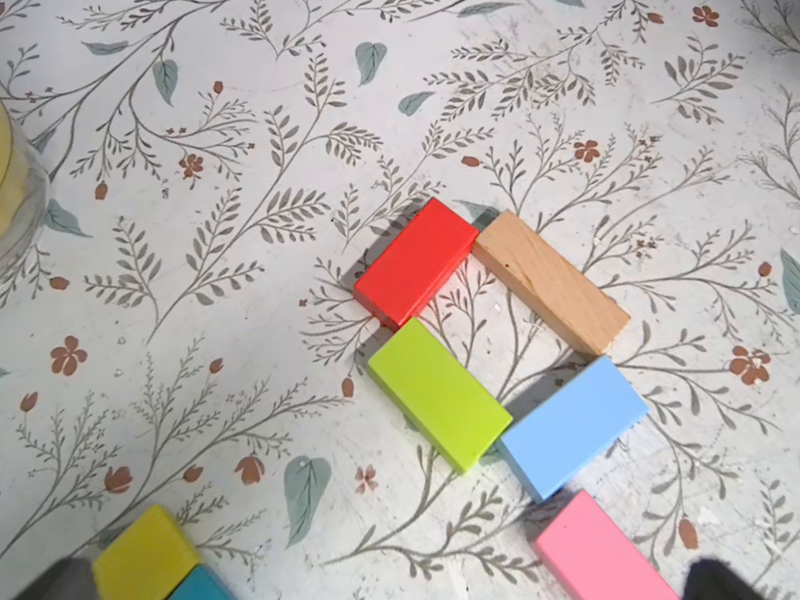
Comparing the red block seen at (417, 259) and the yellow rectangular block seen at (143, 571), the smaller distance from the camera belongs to the yellow rectangular block.
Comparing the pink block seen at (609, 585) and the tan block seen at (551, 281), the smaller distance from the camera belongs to the pink block.
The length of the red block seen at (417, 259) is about 6.3 cm.
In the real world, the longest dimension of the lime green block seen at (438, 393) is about 6.0 cm.
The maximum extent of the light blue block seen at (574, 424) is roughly 6.2 cm.
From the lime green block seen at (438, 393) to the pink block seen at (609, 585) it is 9.2 cm.
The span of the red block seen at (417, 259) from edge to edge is 3.1 cm.
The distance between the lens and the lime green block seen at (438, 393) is 26.6 cm.
